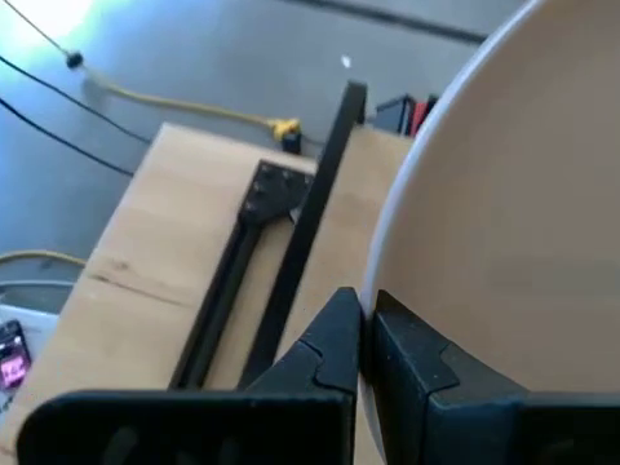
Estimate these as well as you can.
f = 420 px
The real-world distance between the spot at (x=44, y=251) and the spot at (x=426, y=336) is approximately 140 cm.
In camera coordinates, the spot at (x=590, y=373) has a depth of 14 cm.
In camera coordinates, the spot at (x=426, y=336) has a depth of 8 cm.
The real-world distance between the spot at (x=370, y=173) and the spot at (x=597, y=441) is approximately 21 cm.
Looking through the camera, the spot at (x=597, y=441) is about 3 cm away.
